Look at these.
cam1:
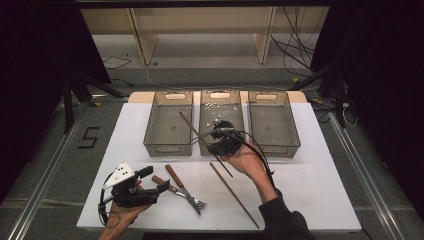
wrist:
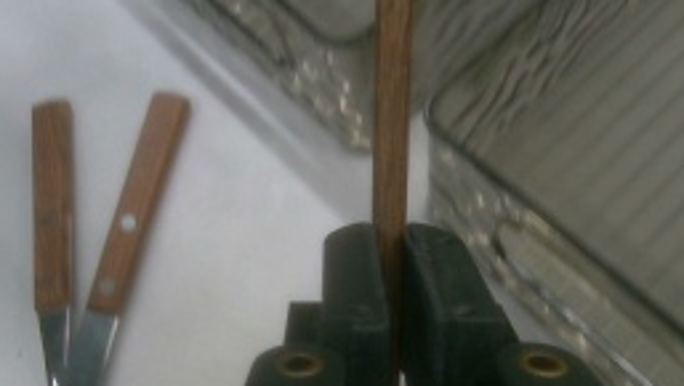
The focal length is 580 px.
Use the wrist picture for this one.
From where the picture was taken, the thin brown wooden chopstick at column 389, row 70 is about 8.4 centimetres away.
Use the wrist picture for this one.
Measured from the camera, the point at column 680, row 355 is 13.5 centimetres away.
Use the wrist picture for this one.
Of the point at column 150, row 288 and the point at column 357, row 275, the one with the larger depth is the point at column 150, row 288.
